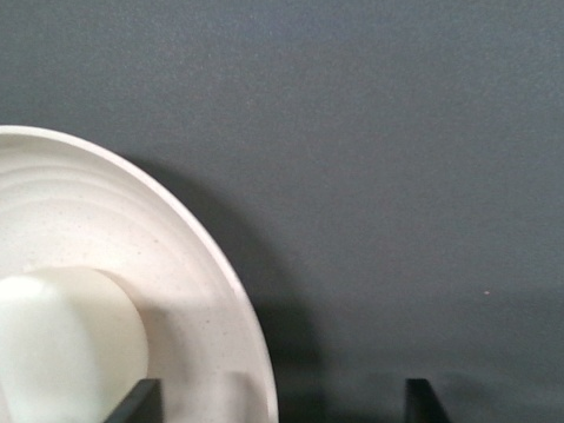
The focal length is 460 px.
Which is further into the scene, the spot at <416, 15> or the spot at <168, 310>?
A. the spot at <416, 15>
B. the spot at <168, 310>
B. the spot at <168, 310>
Give me the range from the camera to the spot at <486, 278>.
A. 156 mm
B. 233 mm
C. 523 mm
D. 349 mm
A. 156 mm
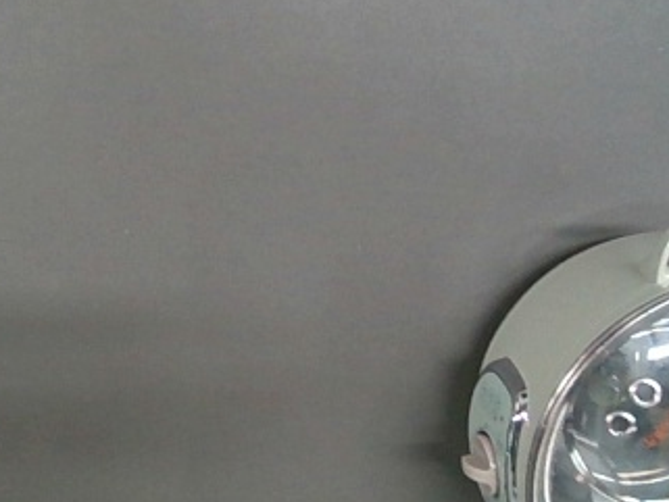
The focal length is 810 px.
Which is further into the scene, the spot at <213, 69> or the spot at <611, 430>?
A. the spot at <213, 69>
B. the spot at <611, 430>
A. the spot at <213, 69>
Give me the range from the camera to the spot at <642, 34>.
A. 337 mm
B. 559 mm
C. 1544 mm
D. 929 mm
B. 559 mm
